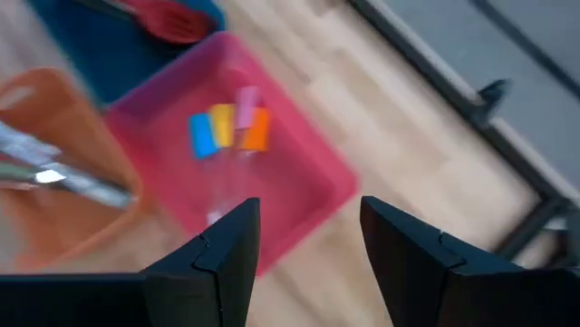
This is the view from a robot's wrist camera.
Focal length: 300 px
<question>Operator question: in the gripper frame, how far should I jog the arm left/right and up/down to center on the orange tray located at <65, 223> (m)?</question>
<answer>Left by 0.290 m, down by 0.146 m.</answer>
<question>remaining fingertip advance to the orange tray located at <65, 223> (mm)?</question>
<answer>Approximately 217 mm.</answer>
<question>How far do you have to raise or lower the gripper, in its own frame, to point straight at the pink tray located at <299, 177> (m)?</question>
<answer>Down by 0.102 m.</answer>
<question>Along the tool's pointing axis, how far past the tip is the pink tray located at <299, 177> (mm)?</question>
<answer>Approximately 261 mm.</answer>
